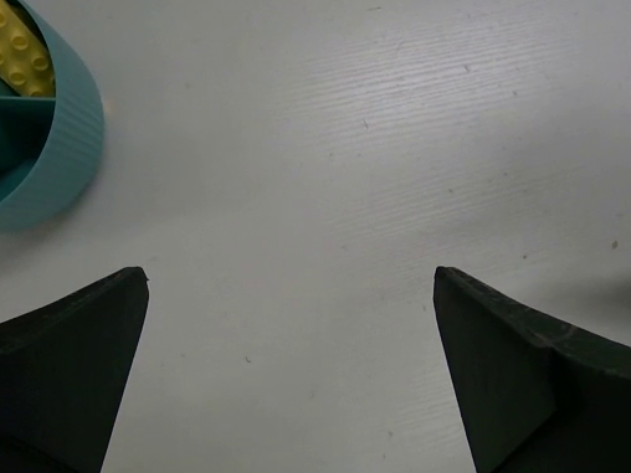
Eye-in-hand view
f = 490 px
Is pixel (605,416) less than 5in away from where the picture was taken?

Yes

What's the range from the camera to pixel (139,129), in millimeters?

About 348mm from the camera.

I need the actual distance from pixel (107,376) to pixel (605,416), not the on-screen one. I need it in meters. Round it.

0.11m

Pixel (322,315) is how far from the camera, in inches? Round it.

14in.

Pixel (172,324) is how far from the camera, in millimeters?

It's roughly 348mm from the lens.

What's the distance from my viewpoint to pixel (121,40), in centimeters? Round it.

Somewhere near 35cm.

